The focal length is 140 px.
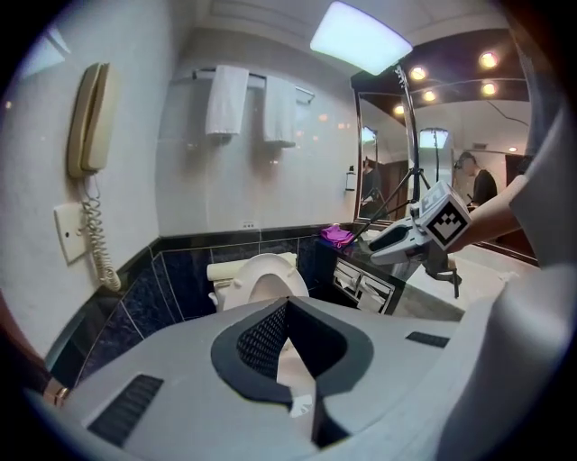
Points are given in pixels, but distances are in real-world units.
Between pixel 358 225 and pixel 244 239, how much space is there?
79.4cm

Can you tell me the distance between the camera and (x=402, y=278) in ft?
1.284

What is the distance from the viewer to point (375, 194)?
0.940 metres

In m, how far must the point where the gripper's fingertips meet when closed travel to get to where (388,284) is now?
0.532

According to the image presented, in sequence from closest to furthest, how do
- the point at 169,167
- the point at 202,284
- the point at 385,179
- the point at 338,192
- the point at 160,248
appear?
1. the point at 169,167
2. the point at 160,248
3. the point at 202,284
4. the point at 338,192
5. the point at 385,179

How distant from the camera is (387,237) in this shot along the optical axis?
0.263 m

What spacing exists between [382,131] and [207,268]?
5.051 ft

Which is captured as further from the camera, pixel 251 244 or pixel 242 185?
pixel 251 244

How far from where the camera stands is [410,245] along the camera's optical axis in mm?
186

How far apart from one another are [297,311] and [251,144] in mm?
654

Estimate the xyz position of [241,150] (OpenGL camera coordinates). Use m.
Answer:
(-0.191, 0.343, -0.535)

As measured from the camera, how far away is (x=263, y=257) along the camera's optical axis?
1.616ft

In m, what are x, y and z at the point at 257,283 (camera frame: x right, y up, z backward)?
(-0.101, -0.202, -0.480)

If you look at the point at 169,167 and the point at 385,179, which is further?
the point at 385,179

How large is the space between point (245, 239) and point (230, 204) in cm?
17.4

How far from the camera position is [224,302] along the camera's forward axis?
1.514ft

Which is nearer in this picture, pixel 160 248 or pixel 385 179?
pixel 160 248

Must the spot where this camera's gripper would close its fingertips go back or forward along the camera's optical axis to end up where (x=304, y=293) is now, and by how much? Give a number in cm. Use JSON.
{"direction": "forward", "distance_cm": 43.5}

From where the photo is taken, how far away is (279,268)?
20.33 inches

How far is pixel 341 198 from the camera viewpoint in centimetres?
84.5

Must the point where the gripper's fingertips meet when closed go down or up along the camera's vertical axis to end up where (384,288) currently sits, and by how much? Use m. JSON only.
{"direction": "down", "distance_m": 0.184}

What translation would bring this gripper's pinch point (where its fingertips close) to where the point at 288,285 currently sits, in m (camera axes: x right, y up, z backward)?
(0.004, -0.168, -0.394)

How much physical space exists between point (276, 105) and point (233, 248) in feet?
2.225

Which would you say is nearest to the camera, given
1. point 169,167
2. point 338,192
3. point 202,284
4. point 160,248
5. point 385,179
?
point 169,167

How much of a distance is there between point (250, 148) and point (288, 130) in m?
0.183

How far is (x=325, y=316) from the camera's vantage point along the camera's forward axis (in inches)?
2.68

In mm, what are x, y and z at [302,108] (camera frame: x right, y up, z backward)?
(97, 662, -601)
